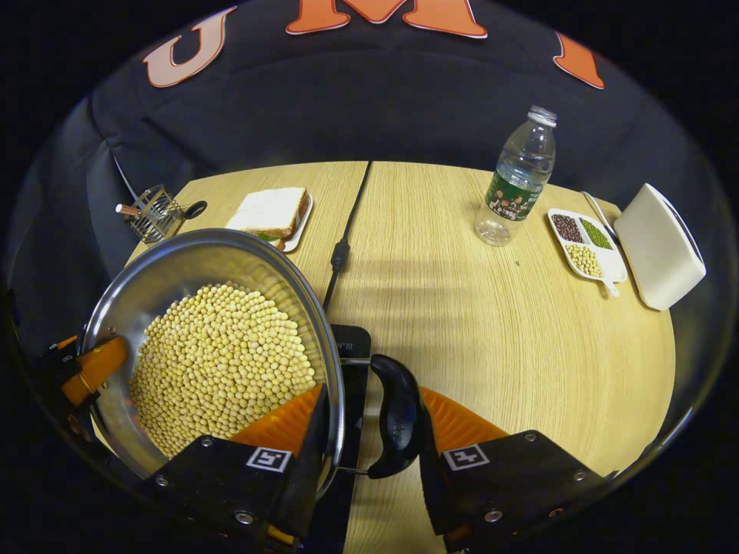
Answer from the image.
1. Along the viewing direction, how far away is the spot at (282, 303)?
7.8 inches
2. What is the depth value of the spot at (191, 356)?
6.9 inches
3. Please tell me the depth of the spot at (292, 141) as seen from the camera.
19.5 inches
